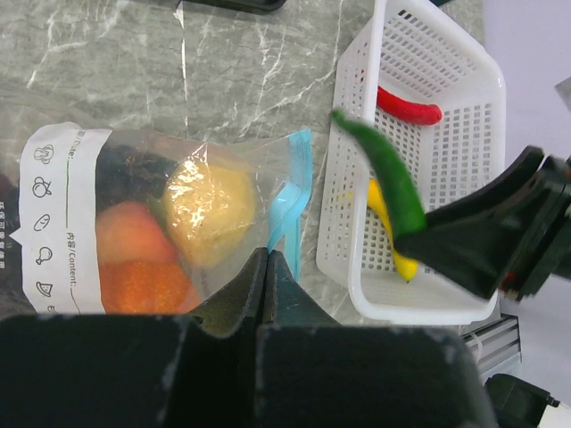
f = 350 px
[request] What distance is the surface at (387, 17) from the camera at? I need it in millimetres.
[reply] 387
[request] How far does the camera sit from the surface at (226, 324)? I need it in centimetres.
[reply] 7.3
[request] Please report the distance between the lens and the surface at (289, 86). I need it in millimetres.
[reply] 409
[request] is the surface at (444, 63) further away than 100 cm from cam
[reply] no
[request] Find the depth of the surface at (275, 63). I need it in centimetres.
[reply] 39.9
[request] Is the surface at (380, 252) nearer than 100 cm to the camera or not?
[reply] yes
